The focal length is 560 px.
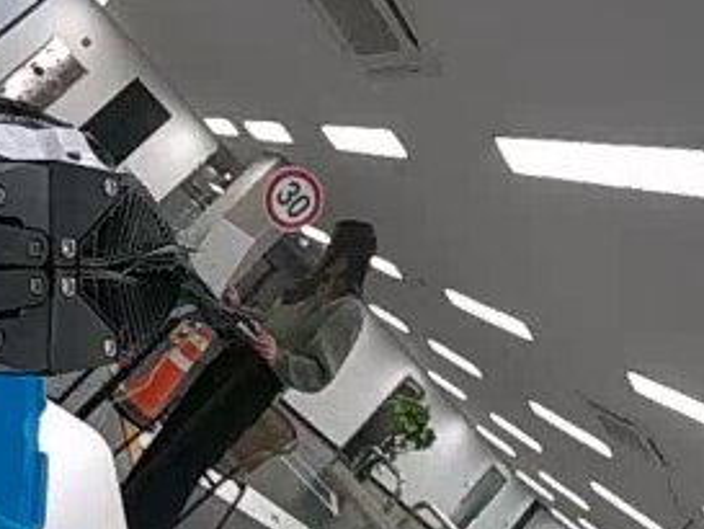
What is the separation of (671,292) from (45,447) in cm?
330.4

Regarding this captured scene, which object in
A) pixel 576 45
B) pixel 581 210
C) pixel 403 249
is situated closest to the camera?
pixel 576 45

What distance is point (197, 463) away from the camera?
188.4 cm

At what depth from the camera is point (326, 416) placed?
7.584 m

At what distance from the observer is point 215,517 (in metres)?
3.278

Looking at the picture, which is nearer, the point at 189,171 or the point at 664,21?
the point at 664,21

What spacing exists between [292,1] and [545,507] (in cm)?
680.9

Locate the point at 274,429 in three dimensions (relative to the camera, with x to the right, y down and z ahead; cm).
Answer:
(-36.2, 77.2, 261.4)

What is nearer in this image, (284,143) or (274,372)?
(274,372)

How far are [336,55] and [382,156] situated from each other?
0.963 metres

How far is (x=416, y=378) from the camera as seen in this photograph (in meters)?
7.937

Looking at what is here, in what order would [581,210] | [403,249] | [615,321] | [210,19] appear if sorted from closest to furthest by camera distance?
1. [581,210]
2. [615,321]
3. [210,19]
4. [403,249]

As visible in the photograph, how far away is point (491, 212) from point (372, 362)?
435.8 centimetres

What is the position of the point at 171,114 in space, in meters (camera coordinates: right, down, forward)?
(-2.269, -1.881, 7.016)

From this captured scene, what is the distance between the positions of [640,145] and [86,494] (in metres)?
2.509

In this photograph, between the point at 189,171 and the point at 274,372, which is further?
the point at 189,171

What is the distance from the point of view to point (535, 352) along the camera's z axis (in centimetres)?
532.5

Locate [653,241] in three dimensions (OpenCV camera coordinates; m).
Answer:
(1.586, -0.122, 2.926)

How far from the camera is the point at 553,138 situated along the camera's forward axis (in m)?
2.850

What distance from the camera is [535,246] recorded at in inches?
152.58

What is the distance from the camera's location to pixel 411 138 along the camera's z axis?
3958mm

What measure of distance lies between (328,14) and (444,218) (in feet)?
6.107

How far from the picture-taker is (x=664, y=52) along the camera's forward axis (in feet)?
6.721
